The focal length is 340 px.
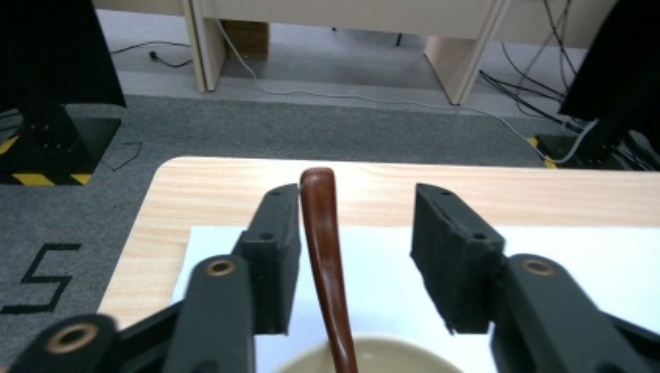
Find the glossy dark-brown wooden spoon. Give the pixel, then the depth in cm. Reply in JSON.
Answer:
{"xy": [326, 257], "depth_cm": 11.5}

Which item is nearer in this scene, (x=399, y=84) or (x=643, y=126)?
(x=643, y=126)

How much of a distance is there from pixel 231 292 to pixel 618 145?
1.769 meters

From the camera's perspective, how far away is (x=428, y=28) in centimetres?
140.7

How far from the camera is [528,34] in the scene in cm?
142.1

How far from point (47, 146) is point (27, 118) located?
118 millimetres

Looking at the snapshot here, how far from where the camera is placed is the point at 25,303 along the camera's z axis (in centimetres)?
82.7

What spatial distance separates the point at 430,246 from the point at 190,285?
6.0cm

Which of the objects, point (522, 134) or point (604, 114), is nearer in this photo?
point (604, 114)

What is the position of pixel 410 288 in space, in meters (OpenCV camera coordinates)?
(0.058, 0.072, 0.240)

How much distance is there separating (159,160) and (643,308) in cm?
128.5

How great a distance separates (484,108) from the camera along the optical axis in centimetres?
168.6

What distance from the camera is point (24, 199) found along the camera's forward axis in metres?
1.037

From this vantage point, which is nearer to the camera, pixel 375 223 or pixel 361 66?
pixel 375 223

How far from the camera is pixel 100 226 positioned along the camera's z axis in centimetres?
99.5

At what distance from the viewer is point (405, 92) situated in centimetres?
171.4

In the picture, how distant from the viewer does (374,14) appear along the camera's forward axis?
1.346 m

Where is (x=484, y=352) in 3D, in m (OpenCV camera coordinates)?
(0.100, 0.105, 0.214)
